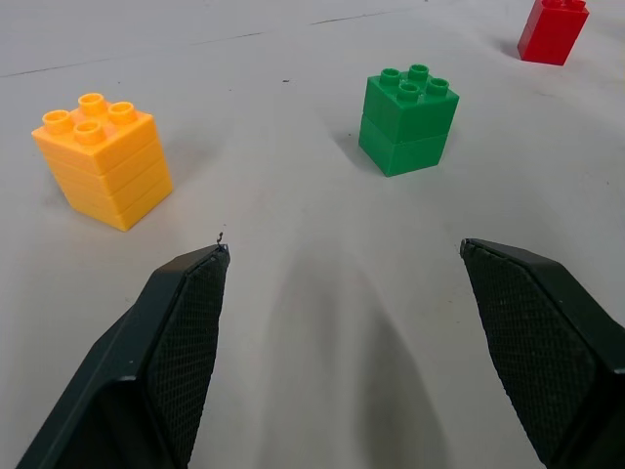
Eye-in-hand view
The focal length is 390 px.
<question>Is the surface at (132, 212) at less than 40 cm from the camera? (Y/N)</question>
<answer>Y</answer>
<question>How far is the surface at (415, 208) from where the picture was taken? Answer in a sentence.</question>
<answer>Relative to the camera, the surface at (415, 208) sits at a depth of 17.8 cm.</answer>
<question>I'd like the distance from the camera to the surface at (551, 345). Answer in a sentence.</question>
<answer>The distance between the lens and the surface at (551, 345) is 6.5 cm.</answer>
